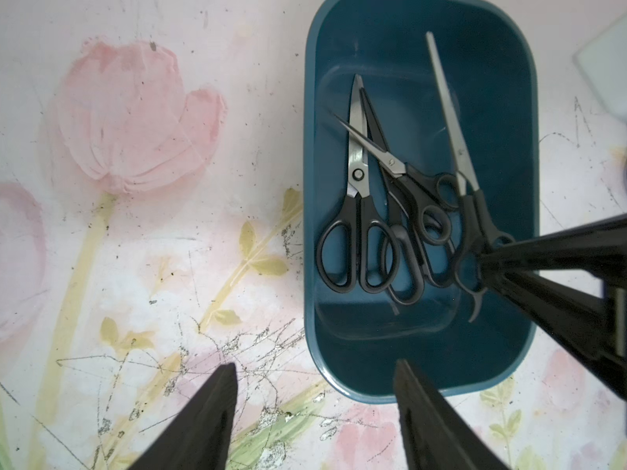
(1) Does the gap between the lens and point <501, 183> exceed 44 centimetres? (yes/no)
Solution: No
(2) Does the gap between the lens and point <294, 409> exceed 50 centimetres? (yes/no)
Solution: No
(3) Does the gap between the lens and point <341, 125> exceed 9 centimetres? (yes/no)
Solution: Yes
